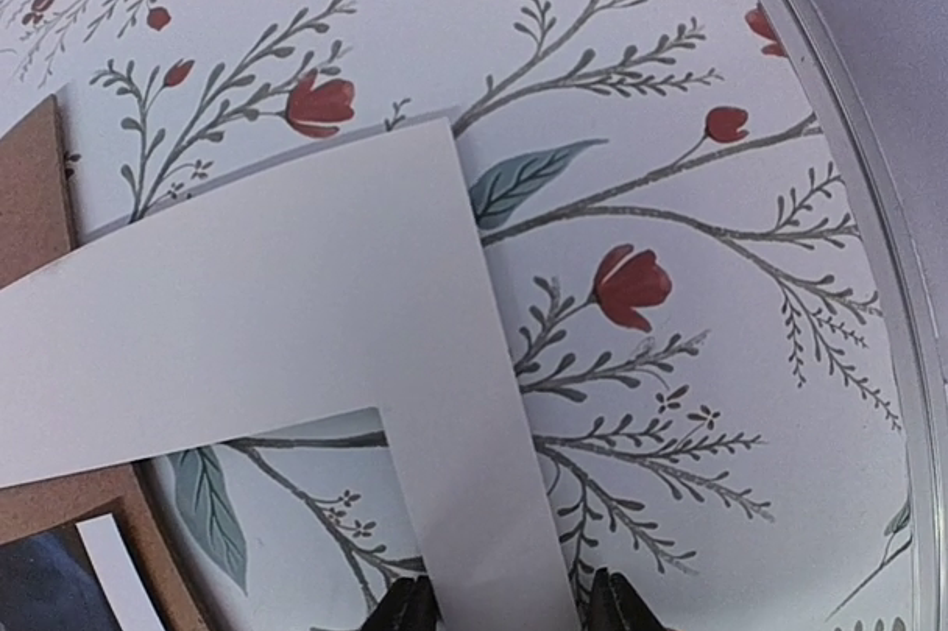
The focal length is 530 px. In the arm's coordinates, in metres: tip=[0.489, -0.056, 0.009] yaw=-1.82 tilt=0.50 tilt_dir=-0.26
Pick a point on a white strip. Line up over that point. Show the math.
White strip: at (116, 572)
Where the gripper would land: (508, 597)
Error right in the picture ≈ -0.092 m
Error up in the picture ≈ -0.003 m
Picture right, in the arm's axes = (cos(yaw), sin(yaw)) = (cos(-1.82), sin(-1.82)) = (-0.247, -0.969)
Picture up, in the arm's axes = (-sin(yaw), cos(yaw)) = (0.969, -0.247)
Move = error right · picture right + error up · picture up = -0.092 · (-0.247, -0.969) + (-0.003) · (0.969, -0.247) = (0.020, 0.090) m
Target = tip + move = (0.489, -0.056) + (0.020, 0.090) = (0.509, 0.034) m
Distance to move = √(0.020² + 0.090²) = 0.092 m
Lined up already (within 0.02 m)? 0.092 ≥ 0.02, so no
